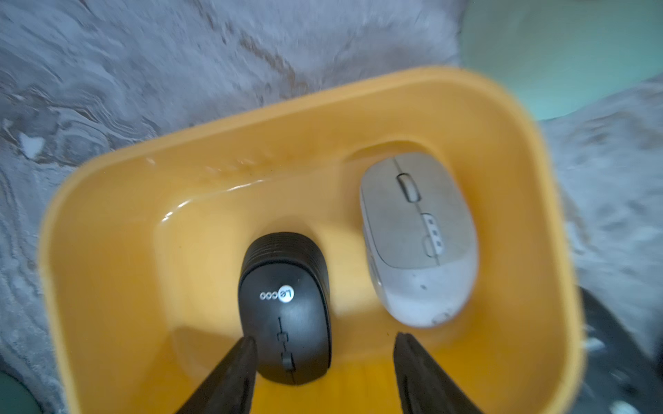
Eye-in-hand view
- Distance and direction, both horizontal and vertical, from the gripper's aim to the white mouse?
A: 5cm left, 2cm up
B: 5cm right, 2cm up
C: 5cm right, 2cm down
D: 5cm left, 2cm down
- B
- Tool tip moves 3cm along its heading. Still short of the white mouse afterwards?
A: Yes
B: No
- A
